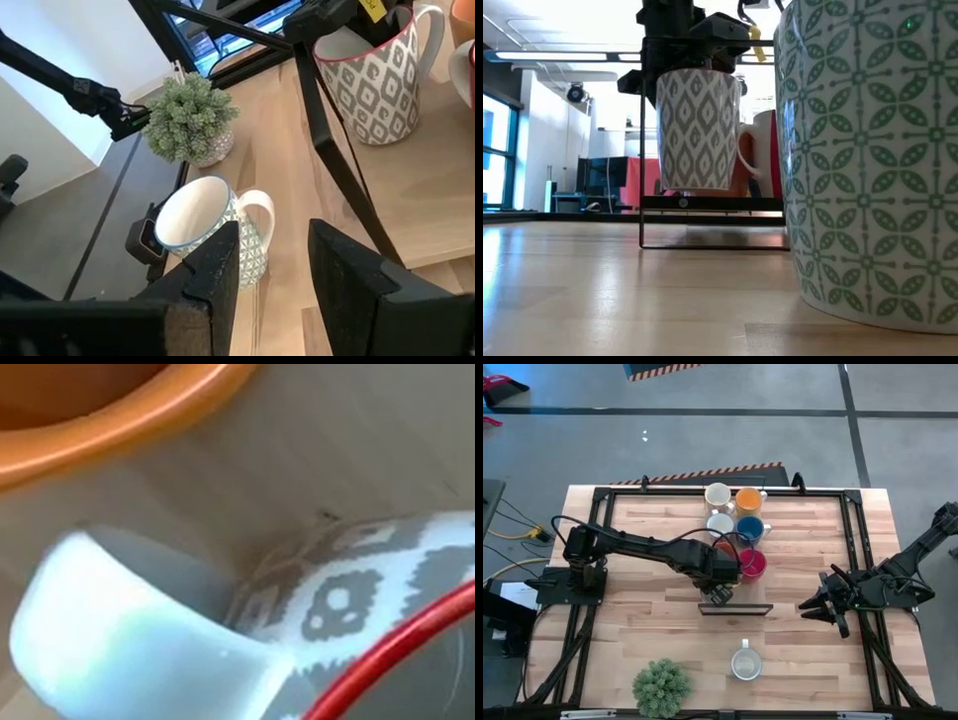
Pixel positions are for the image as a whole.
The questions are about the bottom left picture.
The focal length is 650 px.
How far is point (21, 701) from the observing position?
202mm

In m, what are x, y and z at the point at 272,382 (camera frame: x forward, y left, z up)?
(0.152, -0.007, 0.035)

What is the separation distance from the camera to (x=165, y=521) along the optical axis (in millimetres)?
155

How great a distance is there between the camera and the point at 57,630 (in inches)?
2.81

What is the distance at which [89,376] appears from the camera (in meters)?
0.14

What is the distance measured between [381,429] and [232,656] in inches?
3.82

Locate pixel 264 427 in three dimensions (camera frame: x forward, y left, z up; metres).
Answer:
(0.153, -0.006, 0.026)

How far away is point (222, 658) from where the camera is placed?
2.82 inches

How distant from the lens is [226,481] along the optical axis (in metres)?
0.15

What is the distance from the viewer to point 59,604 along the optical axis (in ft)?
0.23

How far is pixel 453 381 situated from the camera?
0.15 metres

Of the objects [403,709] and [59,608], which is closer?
[59,608]

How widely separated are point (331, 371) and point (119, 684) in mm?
104

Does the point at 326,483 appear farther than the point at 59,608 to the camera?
Yes

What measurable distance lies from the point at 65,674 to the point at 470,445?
11.8 cm

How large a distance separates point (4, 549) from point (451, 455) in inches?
5.03
